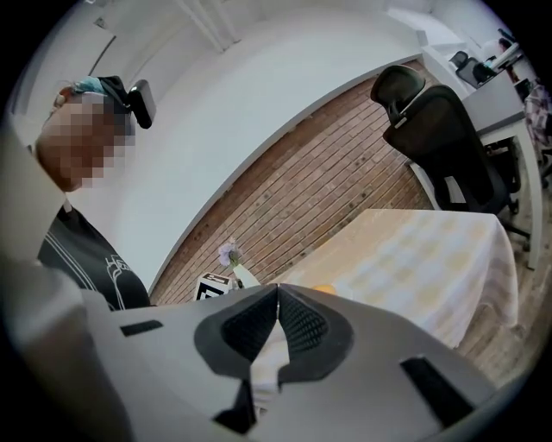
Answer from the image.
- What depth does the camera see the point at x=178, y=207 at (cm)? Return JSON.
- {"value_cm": 92.4}
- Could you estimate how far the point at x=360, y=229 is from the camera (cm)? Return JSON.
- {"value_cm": 51.3}
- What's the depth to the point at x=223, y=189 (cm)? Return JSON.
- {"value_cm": 89.5}
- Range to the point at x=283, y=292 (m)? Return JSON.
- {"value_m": 0.100}
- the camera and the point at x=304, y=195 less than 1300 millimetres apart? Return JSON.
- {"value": true}
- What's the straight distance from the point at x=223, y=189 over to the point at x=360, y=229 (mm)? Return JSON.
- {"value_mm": 882}
